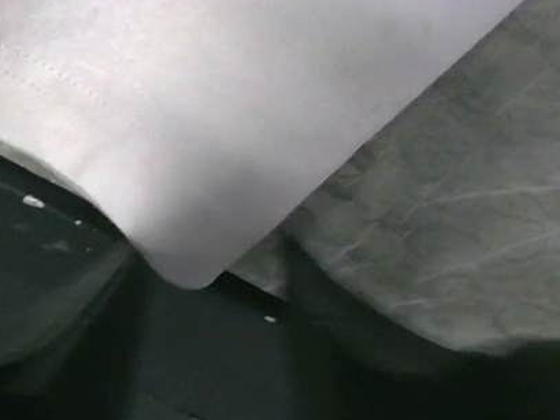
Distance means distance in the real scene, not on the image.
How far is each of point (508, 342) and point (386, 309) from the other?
0.039 metres

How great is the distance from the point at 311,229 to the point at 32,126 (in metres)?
0.076

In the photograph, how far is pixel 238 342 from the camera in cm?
17.7

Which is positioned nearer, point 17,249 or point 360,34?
point 360,34

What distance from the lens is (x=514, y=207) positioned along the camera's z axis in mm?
139

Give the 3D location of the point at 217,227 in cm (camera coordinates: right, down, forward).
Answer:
(-1.6, 0.4, 13.7)

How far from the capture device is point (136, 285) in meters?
0.120

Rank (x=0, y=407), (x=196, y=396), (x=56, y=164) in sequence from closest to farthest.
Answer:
(x=0, y=407)
(x=56, y=164)
(x=196, y=396)

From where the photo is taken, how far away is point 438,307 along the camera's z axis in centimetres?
16.4

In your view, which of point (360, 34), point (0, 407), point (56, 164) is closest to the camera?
point (0, 407)

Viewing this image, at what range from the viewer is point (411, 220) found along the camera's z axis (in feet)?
0.471

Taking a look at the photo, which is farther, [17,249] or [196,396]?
[196,396]

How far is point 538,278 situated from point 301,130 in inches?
3.21

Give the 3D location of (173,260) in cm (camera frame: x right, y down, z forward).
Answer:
(-2.8, 1.3, 14.1)

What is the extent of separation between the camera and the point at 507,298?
0.160 m

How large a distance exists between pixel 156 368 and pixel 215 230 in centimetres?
7.5

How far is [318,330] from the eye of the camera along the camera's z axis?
85mm

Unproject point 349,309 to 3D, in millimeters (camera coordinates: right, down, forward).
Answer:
(12, 17, 95)

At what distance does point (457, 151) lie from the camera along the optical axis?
12.9cm

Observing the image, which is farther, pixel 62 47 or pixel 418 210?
pixel 418 210

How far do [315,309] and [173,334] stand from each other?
3.73 inches

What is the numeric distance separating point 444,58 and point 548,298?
84mm

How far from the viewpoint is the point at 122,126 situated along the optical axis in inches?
4.81
